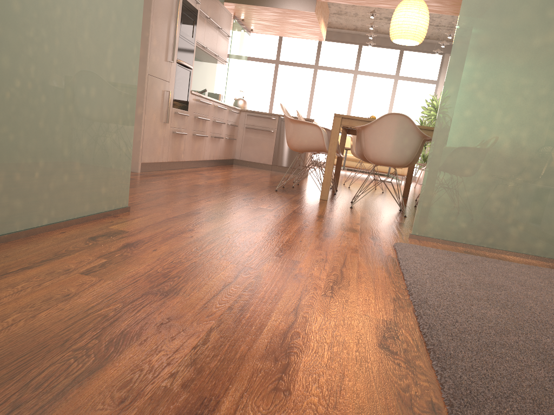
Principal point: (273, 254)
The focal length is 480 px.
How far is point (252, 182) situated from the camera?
5.32 m

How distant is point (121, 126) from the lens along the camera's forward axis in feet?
7.75

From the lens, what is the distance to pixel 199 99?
18.6ft

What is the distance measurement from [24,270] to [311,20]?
8.28 metres

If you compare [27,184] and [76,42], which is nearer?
[27,184]

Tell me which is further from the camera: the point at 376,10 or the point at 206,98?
the point at 376,10

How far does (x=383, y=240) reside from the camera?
2906 millimetres

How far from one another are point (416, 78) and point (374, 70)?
3.46ft

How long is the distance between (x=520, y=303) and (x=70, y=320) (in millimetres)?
1604

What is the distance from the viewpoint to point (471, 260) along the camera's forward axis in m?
2.56

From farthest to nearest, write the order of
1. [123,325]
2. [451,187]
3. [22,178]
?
[451,187] → [22,178] → [123,325]

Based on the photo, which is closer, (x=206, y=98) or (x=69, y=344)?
(x=69, y=344)

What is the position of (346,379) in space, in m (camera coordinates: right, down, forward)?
(0.16, 0.28, 1.06)

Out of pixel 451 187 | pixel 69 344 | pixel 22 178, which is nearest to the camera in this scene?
pixel 69 344

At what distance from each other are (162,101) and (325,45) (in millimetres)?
8555

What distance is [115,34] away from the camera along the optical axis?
2159 millimetres

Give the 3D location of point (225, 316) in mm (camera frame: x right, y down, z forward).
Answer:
(-132, 174, 1317)

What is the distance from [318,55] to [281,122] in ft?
18.0

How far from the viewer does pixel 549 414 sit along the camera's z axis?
3.25 feet

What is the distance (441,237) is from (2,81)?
2.54 m

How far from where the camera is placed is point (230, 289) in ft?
5.10

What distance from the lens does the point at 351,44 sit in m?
11.9

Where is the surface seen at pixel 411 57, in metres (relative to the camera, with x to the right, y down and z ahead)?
(3.41, -4.85, 11.76)
